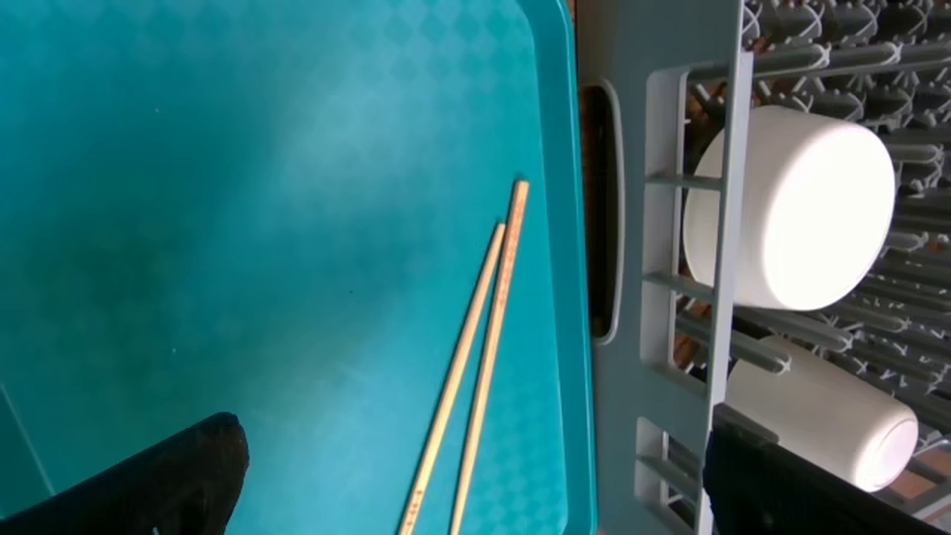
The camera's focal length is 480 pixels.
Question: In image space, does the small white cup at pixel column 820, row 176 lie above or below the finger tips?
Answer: above

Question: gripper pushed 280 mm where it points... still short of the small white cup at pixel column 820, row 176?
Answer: no

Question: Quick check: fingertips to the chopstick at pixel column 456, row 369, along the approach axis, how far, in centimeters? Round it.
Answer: approximately 16 cm

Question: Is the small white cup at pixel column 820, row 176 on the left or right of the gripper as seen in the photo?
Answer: right

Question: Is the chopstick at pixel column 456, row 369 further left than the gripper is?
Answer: yes

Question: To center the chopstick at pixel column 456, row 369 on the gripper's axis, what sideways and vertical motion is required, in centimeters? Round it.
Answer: left: 1 cm; down: 11 cm

